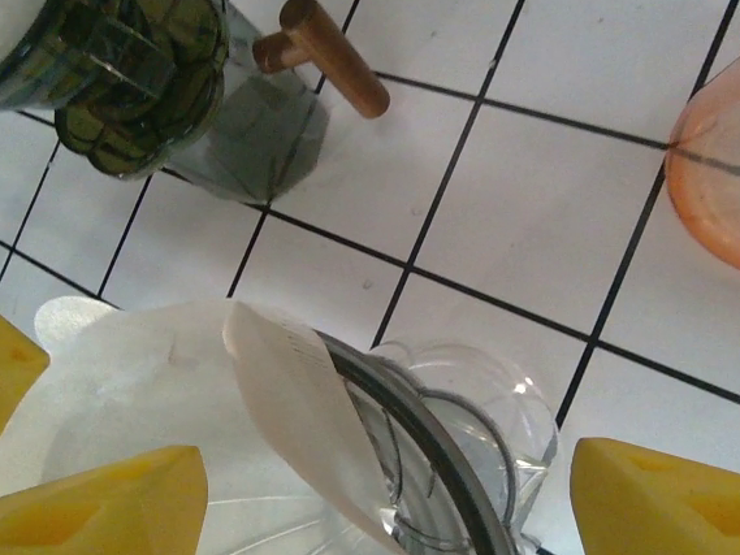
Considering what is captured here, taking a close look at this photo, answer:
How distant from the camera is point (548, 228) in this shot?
0.846 feet

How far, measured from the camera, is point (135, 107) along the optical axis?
223 mm

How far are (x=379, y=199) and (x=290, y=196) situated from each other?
5.7 centimetres

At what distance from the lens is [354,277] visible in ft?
0.953

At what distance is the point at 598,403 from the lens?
238 millimetres

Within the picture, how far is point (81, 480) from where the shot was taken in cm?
7.6

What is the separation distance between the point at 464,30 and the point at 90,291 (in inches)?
11.76

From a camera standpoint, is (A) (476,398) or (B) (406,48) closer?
(A) (476,398)

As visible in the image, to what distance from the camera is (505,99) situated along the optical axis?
0.906 feet

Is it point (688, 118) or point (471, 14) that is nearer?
point (688, 118)

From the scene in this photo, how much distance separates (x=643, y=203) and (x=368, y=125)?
0.154 meters

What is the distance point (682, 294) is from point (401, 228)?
14.1 centimetres

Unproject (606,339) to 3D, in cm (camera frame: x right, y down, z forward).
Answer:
(11.2, 2.9, 24.1)

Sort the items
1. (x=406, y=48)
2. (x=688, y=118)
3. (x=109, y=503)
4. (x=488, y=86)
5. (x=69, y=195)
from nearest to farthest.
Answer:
1. (x=109, y=503)
2. (x=688, y=118)
3. (x=488, y=86)
4. (x=406, y=48)
5. (x=69, y=195)

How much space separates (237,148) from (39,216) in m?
0.223

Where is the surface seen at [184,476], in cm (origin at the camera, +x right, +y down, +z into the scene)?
(-3.1, 3.3, 8.5)

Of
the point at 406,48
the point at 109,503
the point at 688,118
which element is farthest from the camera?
the point at 406,48

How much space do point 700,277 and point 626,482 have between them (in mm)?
197

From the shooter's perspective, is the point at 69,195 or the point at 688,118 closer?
the point at 688,118

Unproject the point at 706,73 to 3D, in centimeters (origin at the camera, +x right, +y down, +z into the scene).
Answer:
(16.2, -9.8, 24.4)

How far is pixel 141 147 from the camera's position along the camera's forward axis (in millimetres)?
224

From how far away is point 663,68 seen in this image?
251 millimetres

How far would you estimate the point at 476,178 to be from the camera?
275 mm
